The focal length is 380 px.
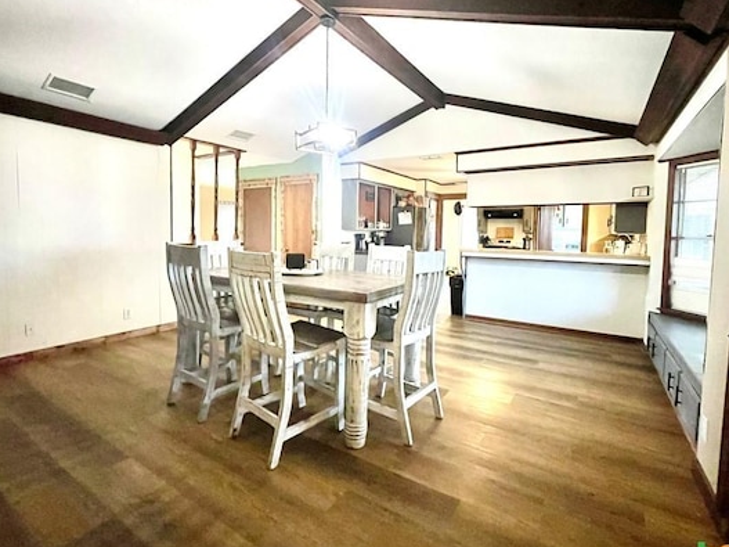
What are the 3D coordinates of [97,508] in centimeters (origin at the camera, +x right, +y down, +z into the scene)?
(-115, 101, 173)

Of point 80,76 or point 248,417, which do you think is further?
point 80,76

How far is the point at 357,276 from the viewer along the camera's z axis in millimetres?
2866

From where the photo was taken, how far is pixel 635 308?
161 inches

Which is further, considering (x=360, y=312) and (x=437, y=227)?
(x=437, y=227)

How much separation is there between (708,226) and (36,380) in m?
5.73

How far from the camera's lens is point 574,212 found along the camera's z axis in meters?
5.73

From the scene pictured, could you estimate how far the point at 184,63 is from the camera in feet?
10.5

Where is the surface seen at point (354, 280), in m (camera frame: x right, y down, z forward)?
(-0.06, 0.04, 2.60)

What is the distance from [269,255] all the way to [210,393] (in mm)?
1150

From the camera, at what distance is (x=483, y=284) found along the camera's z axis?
510 cm

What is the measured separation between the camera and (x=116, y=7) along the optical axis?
242cm

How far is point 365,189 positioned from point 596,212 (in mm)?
3682

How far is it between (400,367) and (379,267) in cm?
127

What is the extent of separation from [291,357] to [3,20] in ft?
9.42

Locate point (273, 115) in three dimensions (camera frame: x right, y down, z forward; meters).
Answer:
(-1.09, -1.90, 4.46)

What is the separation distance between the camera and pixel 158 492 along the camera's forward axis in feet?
5.98

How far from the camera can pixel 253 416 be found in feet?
8.40

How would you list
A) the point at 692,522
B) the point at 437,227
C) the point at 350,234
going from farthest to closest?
the point at 437,227 > the point at 350,234 > the point at 692,522

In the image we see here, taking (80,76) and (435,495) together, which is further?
(80,76)

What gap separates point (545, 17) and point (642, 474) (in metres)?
2.44

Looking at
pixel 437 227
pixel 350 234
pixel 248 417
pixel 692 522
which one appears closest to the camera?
pixel 692 522

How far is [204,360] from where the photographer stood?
3540 mm
